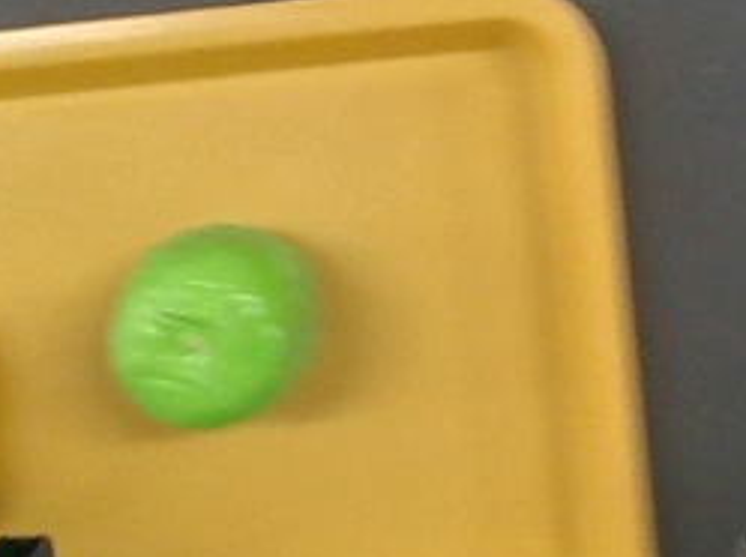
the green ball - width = 2.8 inches.
